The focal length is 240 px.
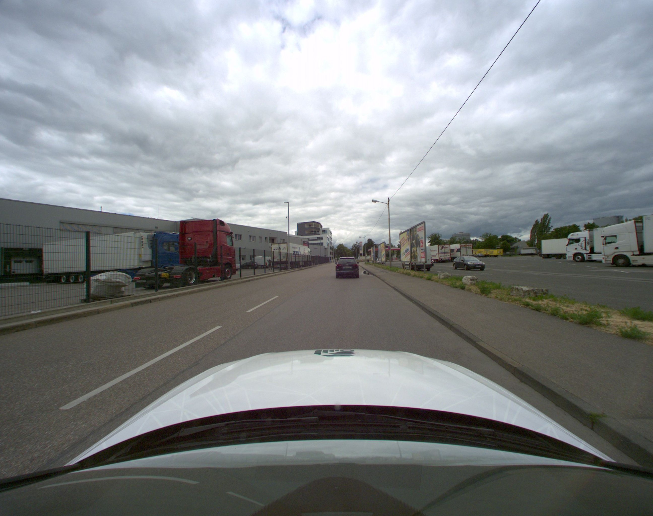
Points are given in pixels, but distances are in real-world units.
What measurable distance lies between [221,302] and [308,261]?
120 ft

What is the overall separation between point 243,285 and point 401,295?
9.31m

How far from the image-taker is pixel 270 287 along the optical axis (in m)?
13.1

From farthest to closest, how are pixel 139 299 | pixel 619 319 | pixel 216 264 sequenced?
1. pixel 216 264
2. pixel 139 299
3. pixel 619 319

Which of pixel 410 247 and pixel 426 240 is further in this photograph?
pixel 410 247

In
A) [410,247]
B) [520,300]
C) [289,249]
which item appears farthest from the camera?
[289,249]

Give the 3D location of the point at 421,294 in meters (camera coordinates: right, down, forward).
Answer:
(3.32, 1.38, 8.97)

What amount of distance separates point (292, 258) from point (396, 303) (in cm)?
2559

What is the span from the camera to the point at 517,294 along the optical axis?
7354 millimetres

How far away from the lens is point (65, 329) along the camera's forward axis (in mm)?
5427

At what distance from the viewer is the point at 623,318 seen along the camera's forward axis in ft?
14.8

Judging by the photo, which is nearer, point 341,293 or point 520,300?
point 520,300

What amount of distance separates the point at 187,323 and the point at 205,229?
11.0 m

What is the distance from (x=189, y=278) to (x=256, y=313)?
775cm

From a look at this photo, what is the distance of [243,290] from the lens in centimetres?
1200

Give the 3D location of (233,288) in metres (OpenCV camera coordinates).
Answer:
(-5.05, 1.65, 12.66)

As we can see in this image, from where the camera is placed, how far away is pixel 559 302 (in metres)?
5.88

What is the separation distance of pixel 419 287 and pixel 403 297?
6.37ft

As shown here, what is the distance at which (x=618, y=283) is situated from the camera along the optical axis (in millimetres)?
11254

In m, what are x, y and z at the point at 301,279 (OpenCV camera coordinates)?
(-2.17, 1.66, 17.80)

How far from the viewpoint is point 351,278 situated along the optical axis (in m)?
18.1

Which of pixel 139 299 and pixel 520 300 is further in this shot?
pixel 139 299

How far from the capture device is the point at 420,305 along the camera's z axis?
24.0 feet
